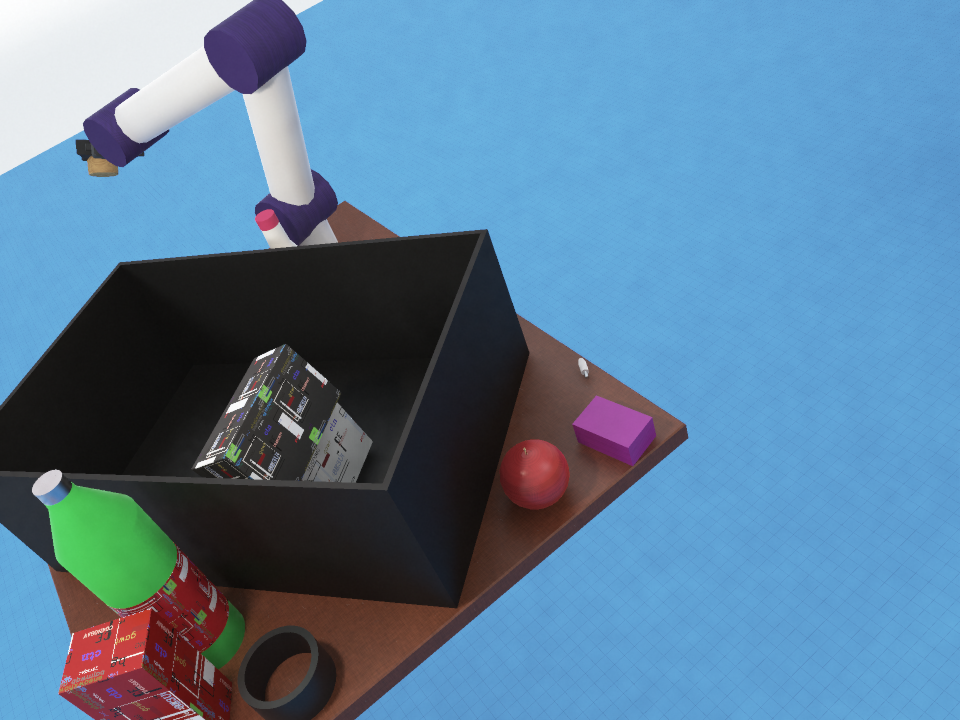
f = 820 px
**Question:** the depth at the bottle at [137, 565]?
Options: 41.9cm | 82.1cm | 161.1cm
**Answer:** 82.1cm

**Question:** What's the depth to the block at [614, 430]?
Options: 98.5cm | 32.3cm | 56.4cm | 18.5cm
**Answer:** 98.5cm

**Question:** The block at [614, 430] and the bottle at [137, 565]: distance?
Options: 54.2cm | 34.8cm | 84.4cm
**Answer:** 54.2cm

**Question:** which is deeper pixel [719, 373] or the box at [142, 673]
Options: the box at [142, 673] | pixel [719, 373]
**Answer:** pixel [719, 373]

